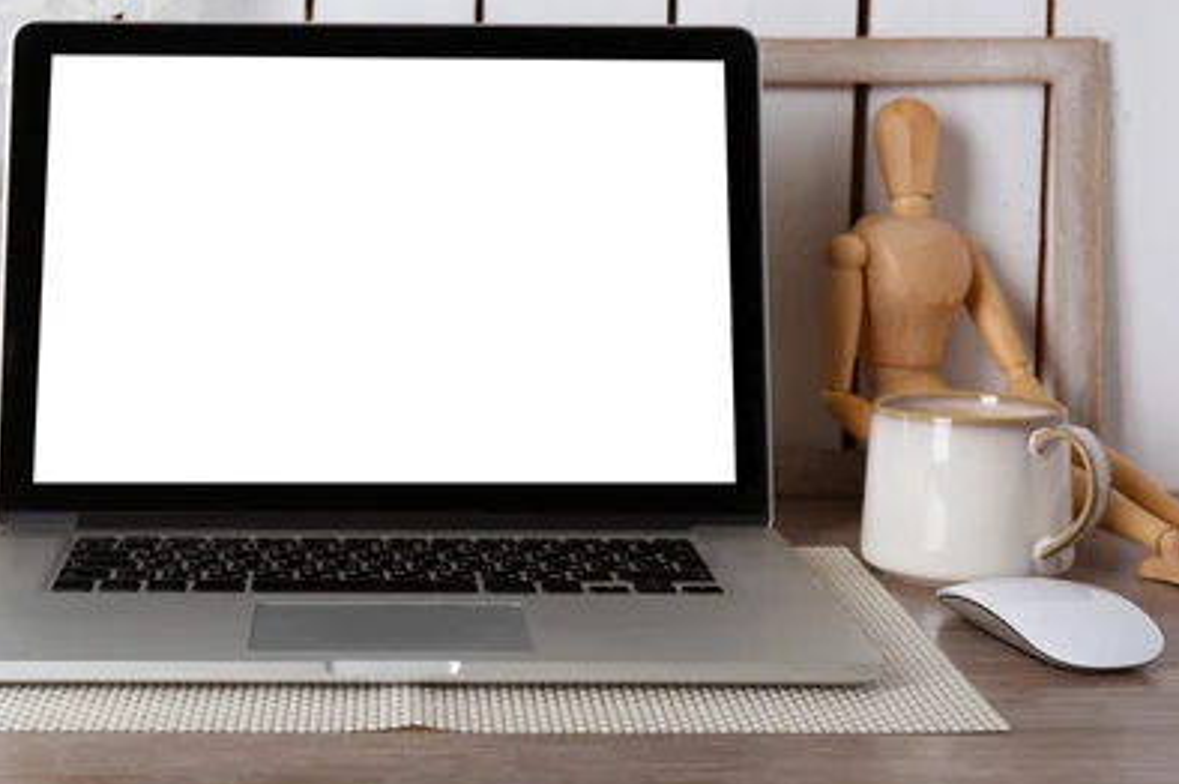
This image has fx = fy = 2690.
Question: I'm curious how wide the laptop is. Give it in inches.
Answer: 13.3 inches

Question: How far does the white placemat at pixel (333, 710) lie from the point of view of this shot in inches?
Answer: 39.2 inches

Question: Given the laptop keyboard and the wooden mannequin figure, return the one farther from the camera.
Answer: the wooden mannequin figure

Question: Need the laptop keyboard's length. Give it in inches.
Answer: 10.6 inches

